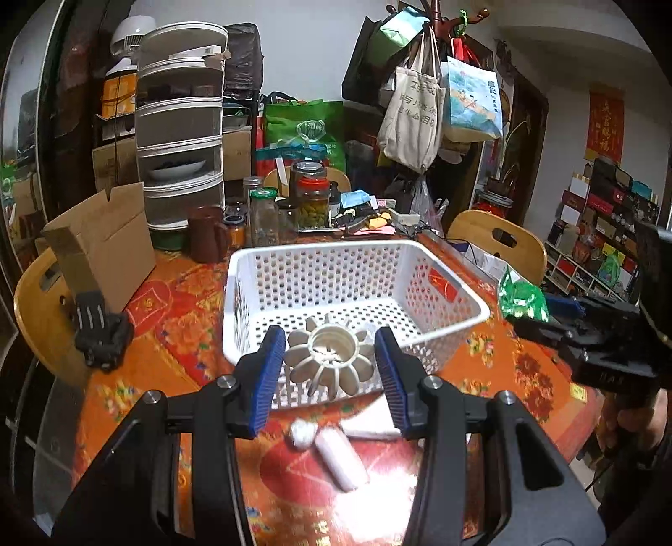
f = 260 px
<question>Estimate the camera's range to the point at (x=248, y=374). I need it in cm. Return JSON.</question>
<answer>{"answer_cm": 7.8}</answer>
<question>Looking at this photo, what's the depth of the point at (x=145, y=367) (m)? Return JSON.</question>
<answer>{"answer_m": 0.294}</answer>
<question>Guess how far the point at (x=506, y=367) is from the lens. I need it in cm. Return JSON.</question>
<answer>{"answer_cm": 34.3}</answer>
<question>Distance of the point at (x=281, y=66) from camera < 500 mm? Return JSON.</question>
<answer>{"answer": false}</answer>
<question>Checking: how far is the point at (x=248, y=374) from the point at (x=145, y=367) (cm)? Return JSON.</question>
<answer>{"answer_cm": 34.8}</answer>
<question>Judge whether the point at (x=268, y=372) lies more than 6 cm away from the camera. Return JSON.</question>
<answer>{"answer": true}</answer>
